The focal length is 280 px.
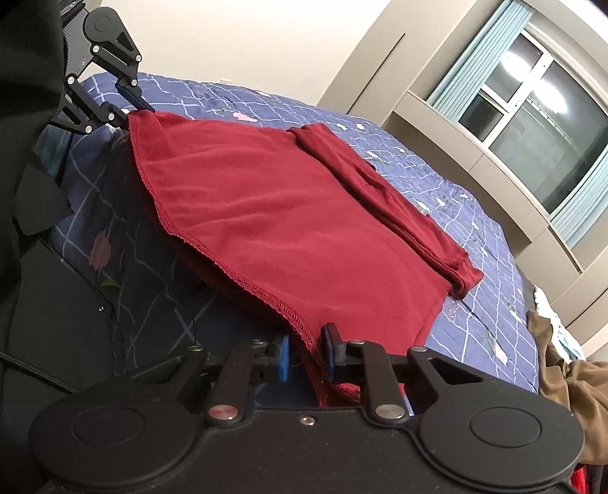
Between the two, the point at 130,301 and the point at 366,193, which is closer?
the point at 130,301

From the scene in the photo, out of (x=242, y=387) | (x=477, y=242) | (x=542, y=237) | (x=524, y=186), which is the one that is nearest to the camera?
(x=242, y=387)

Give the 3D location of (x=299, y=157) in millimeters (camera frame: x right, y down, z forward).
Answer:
(-14, -166, 429)

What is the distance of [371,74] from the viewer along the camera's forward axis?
1760mm

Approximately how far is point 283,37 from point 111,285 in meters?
1.694

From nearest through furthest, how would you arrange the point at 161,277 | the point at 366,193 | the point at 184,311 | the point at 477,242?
the point at 184,311
the point at 161,277
the point at 366,193
the point at 477,242

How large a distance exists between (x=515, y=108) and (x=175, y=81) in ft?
8.730

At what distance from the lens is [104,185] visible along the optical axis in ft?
0.826

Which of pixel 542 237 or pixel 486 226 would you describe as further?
pixel 542 237

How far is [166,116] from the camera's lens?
27.3cm

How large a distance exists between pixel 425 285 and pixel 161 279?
0.931 feet

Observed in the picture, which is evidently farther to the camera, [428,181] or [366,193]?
[428,181]

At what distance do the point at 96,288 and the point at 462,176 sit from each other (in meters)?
2.123

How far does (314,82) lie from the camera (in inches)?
71.40

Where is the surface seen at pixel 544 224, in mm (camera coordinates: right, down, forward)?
(1619, -262, 1438)

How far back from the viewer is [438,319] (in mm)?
312

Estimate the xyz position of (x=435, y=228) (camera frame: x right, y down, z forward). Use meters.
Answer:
(0.229, -0.062, 0.476)

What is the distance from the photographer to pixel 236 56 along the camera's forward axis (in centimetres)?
121.3

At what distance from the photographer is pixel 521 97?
1655 millimetres

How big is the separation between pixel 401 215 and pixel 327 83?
1.978 meters

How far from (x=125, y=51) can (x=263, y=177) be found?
21.8cm

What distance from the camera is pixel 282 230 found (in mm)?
263

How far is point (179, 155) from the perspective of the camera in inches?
9.81
